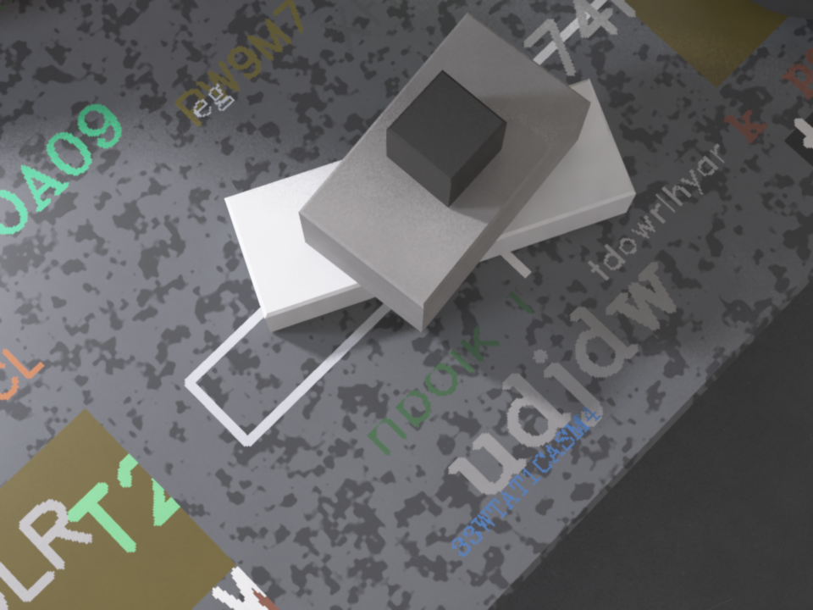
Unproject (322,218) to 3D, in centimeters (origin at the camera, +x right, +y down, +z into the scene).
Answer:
(-2.4, -2.5, 41.2)

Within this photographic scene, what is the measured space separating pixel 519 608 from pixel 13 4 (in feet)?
3.053

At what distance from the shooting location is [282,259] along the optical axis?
1.457 feet

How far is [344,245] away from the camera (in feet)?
1.348

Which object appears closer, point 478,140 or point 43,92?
point 478,140

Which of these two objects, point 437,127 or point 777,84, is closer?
point 437,127

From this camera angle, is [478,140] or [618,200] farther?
[618,200]

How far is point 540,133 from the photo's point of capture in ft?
1.373

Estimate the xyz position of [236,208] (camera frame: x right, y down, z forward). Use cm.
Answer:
(-5.3, -3.0, 44.8)

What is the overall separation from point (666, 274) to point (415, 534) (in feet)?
0.384

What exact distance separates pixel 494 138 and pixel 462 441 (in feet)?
0.349

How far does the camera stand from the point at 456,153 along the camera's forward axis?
0.392m

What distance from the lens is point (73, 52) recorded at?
1.585ft

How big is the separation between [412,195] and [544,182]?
56 mm

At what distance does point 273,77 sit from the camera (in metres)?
0.482

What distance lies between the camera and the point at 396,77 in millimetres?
482

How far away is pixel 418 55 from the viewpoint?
48.4 cm

